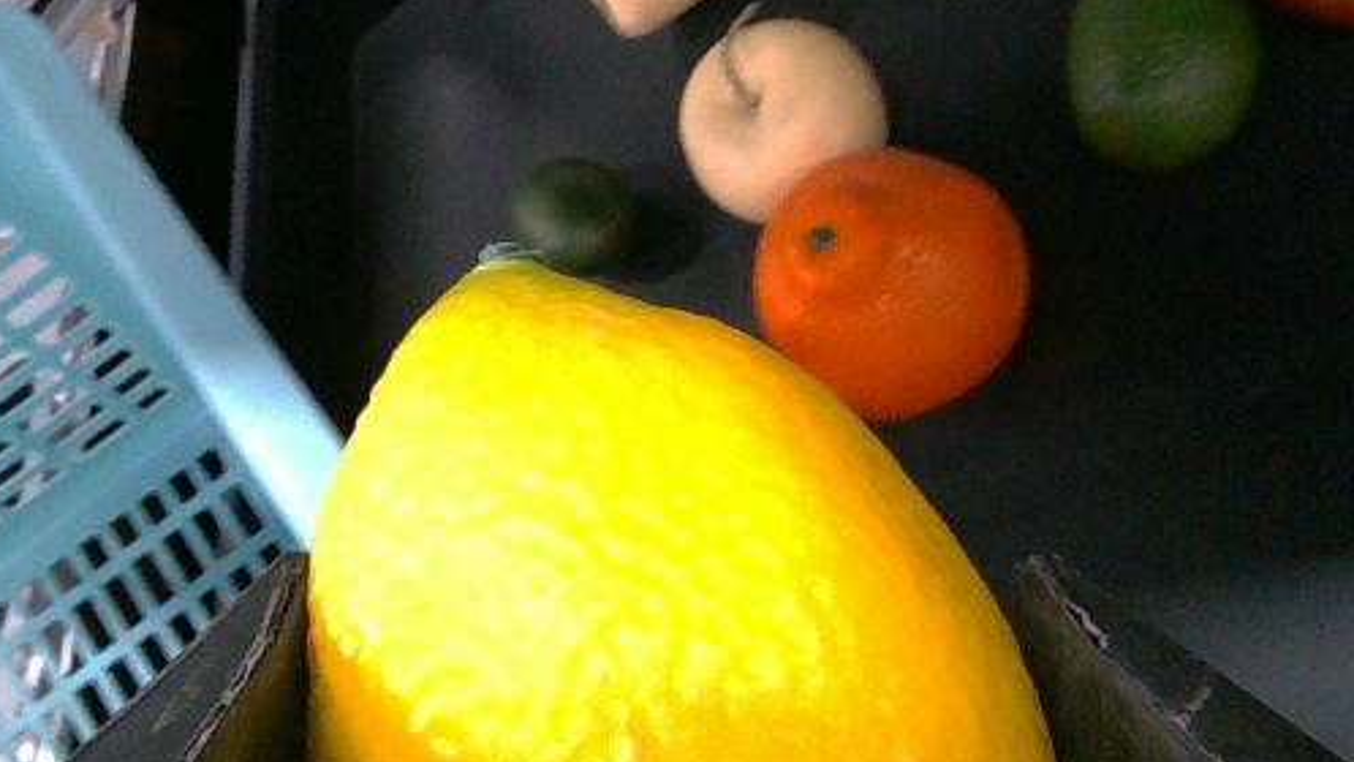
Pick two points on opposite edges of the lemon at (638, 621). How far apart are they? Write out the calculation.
Real size ≈ 5.4 cm
Edge pixels: (311, 621), (1004, 621)
Size in pixels = 1004 - 311 = 693 px
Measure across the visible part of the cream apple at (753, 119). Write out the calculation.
Real size ≈ 8.1 cm
Edge pixels: (687, 162), (859, 52)
Size in pixels = sqrt((859 - 687)^2 + (162 - 52)^2) = 204 px
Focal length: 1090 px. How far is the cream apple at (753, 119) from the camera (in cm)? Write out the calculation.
Distance = focal length * real size / size in pixels = 1090 * 8.1 / 204 = 43.3 cm
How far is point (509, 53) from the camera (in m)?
0.669
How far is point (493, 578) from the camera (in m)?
0.078
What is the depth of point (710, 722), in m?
0.071
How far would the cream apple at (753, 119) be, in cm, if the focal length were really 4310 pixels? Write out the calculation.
Distance = focal length * real size / size in pixels = 4310 * 8.1 / 204 = 171.1 cm
